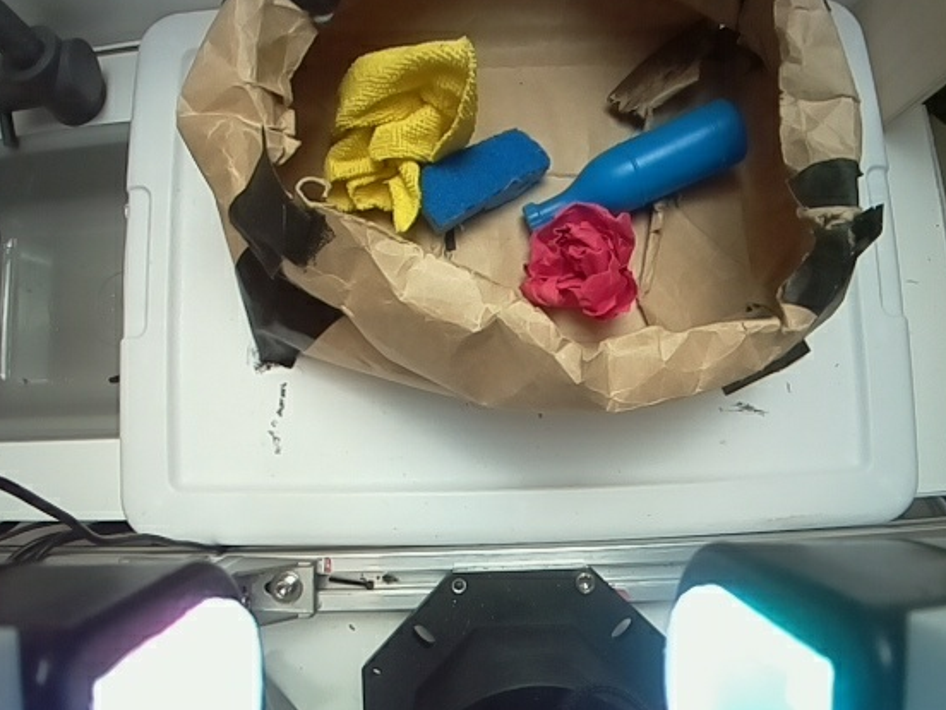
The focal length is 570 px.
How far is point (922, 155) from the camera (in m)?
0.29
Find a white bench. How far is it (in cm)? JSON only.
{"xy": [508, 457], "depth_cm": 27.5}
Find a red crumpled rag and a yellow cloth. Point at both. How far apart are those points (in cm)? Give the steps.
Red crumpled rag: at (580, 259), depth ≈ 25.3 cm
Yellow cloth: at (395, 115), depth ≈ 25.2 cm
Difference across the image ≈ 10.6 cm
Depth difference = 25.3 − 25.2 = 0.1 cm
Total distance = √(difference across the image² + depth difference²) = √(10.6² + 0.1²) = 10.6 cm
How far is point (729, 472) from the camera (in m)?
0.27
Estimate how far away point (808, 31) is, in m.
0.19
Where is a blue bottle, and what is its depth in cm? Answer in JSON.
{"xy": [645, 167], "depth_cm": 26.3}
